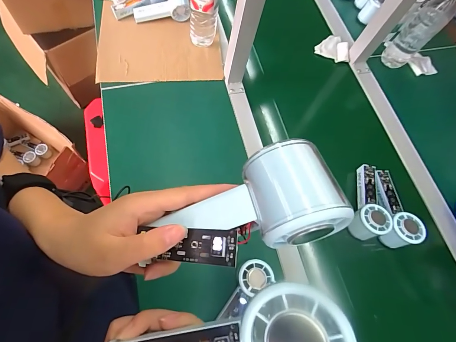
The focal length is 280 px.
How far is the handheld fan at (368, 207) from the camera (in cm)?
54.6
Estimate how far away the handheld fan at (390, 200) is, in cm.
53.9
